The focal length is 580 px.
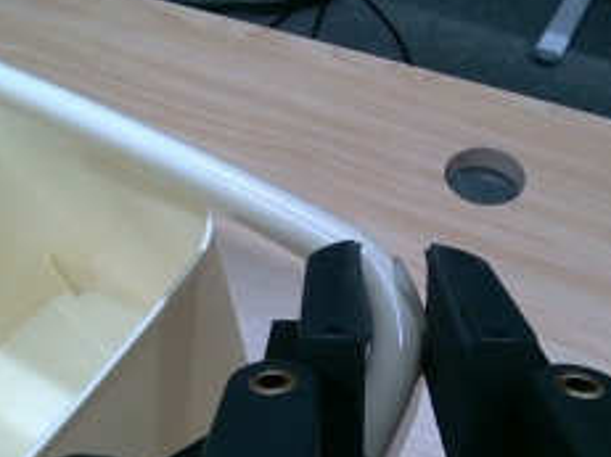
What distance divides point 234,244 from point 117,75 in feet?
0.642

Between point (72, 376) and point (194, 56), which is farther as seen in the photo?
point (194, 56)

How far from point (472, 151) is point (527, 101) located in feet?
0.211

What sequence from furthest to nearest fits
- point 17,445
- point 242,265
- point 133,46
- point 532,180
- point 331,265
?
point 133,46
point 532,180
point 242,265
point 17,445
point 331,265

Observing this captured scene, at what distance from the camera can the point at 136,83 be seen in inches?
17.45

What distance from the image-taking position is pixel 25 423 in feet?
0.872

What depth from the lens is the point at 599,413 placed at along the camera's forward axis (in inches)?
2.42

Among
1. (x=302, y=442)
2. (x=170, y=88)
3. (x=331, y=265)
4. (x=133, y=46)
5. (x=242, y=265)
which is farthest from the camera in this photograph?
(x=133, y=46)

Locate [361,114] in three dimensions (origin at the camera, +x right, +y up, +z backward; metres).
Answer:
(0.039, 0.079, -0.401)

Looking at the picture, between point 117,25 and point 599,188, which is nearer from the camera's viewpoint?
point 599,188

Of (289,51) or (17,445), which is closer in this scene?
(17,445)

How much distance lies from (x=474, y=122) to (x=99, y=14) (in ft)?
1.090

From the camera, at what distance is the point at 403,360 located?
9.3 centimetres

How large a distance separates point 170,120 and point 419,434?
0.897ft

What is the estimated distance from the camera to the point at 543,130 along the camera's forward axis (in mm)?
377

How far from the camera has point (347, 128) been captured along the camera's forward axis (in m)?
0.395

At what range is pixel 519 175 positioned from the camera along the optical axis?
0.359m

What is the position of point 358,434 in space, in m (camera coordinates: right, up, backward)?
(0.007, -0.028, -0.076)

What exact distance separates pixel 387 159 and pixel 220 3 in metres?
1.410

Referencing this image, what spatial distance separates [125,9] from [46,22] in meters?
0.067

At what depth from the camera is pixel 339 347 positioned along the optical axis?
0.244ft

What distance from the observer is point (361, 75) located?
0.429 m

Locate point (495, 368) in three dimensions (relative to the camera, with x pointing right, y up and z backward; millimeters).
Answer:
(25, -18, -72)
